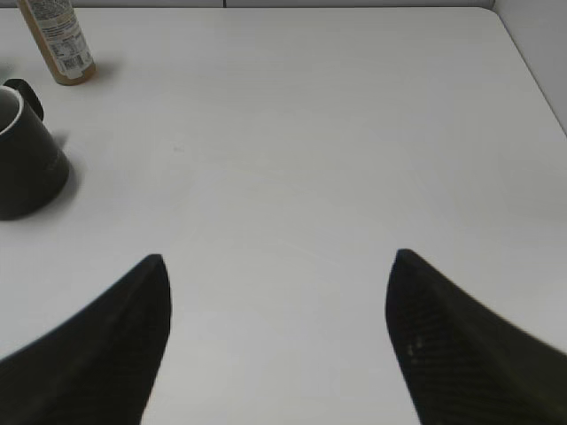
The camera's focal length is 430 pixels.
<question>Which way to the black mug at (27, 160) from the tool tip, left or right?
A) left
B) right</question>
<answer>A</answer>
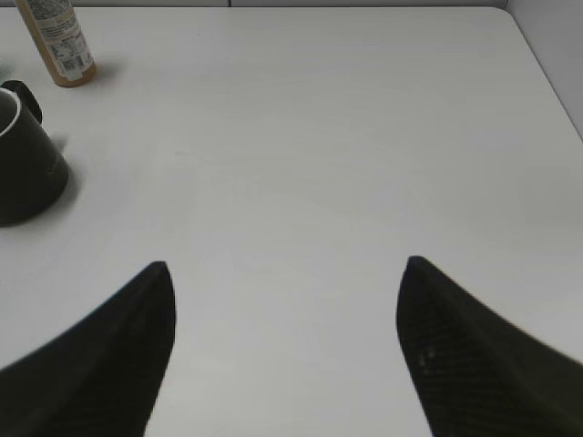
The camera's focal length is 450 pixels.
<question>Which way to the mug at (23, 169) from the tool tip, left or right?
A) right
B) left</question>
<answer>B</answer>
